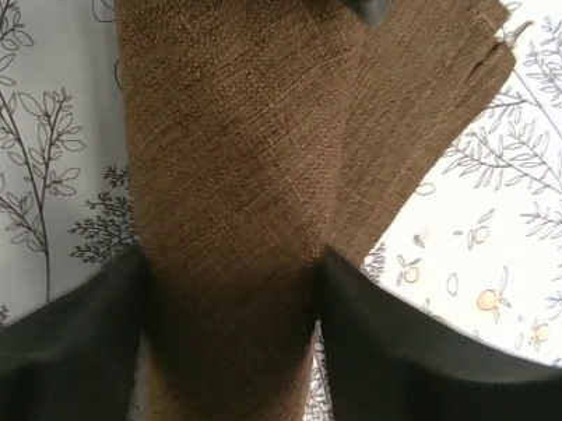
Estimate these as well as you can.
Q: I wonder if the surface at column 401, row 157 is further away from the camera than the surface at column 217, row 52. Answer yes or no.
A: Yes
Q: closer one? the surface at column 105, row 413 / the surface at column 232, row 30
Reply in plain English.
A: Should be the surface at column 105, row 413.
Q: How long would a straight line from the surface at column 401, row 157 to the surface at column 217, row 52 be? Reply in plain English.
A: ~3 inches
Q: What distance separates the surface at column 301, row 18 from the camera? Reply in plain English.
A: Its depth is about 5 inches.
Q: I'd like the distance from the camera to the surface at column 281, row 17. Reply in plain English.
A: About 5 inches.
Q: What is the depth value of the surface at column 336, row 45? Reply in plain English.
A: The surface at column 336, row 45 sits about 5 inches away.
